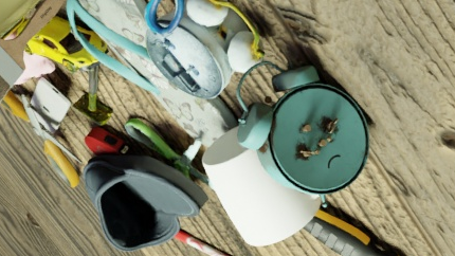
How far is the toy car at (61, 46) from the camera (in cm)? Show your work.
Opposite edges: (39, 30), (97, 62)
Actual size ≈ 6.8 cm
Size in pixels = √((97 − 39)² + (62 − 30)²) = 66 px
Focal length ≈ 970 px
Depth = focal length × actual size / size in pixels = 970 × 6.8 / 66 = 99.9 cm
